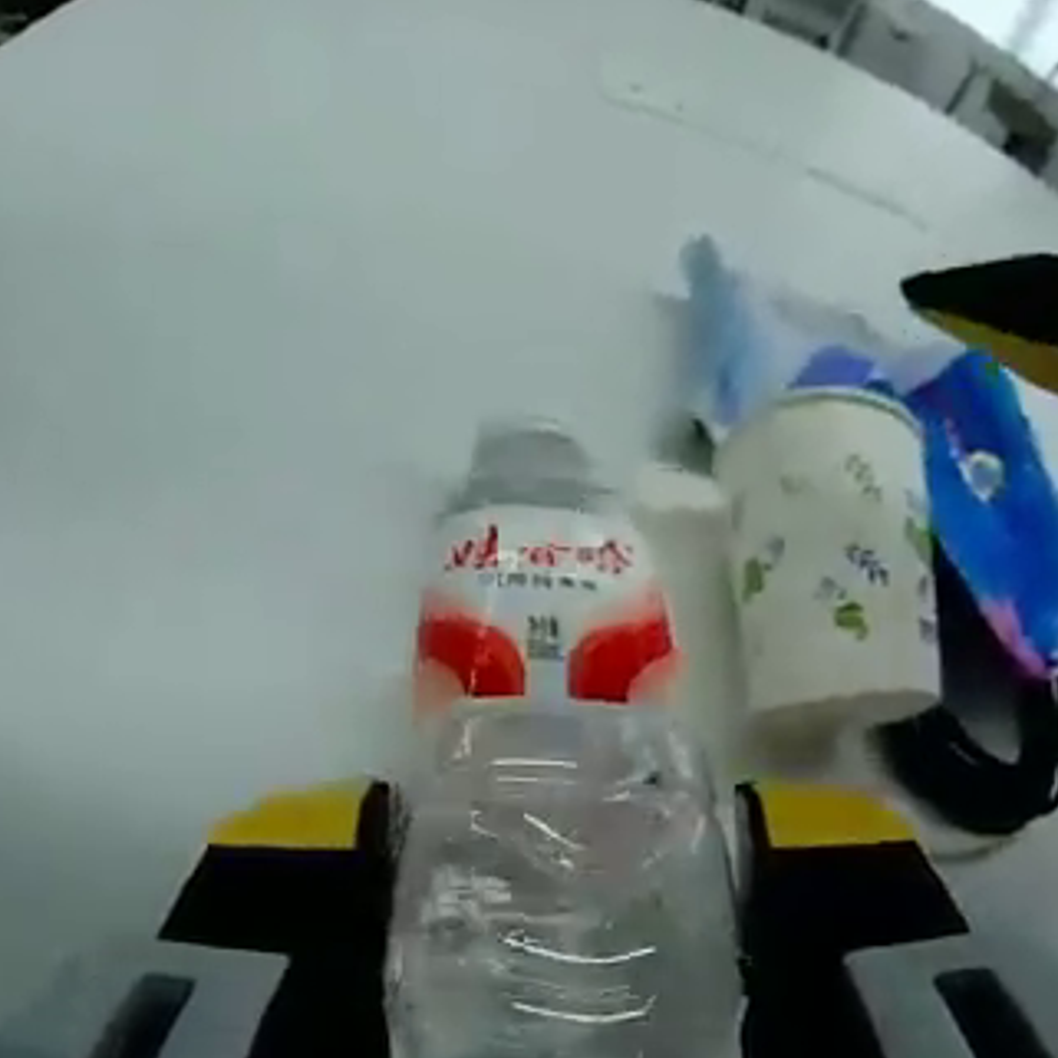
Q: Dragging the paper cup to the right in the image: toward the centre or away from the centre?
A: Away from the centre
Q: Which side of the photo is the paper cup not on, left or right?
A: Left
